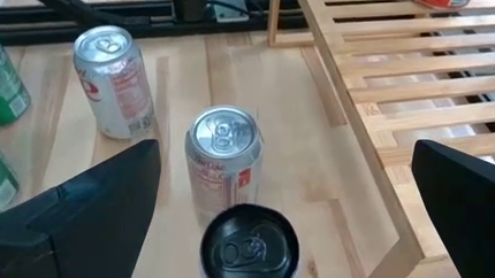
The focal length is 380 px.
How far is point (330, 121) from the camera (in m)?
0.477
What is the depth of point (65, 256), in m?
0.062
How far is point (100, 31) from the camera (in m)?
0.379
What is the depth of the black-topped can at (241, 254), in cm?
20.7
